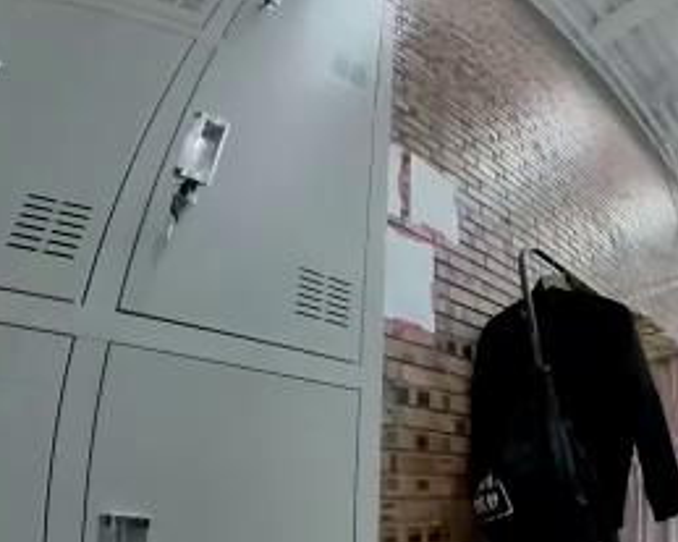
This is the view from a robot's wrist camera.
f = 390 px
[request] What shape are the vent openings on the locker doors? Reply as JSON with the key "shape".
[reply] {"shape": "narrow slots"}
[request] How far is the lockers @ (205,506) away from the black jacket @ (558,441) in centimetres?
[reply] 71.3
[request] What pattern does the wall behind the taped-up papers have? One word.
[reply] Brick
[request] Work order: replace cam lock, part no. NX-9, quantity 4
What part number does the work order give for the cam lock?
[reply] The cam lock's part number is NX-9.
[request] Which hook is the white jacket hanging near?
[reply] The hanging jacket is black, not white, and it's by the curved metal bar on the right.
